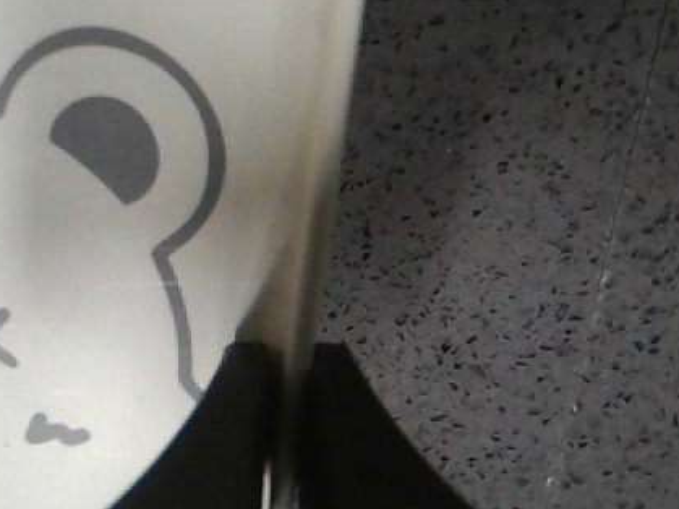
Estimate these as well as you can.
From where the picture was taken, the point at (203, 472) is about 3.2 inches away.
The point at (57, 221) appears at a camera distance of 4.9 inches.
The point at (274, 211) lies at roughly 4.8 inches from the camera.
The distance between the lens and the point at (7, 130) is 4.7 inches.
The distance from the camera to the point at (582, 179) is 7.8 inches.
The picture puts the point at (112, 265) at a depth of 4.9 inches.
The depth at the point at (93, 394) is 5.2 inches.
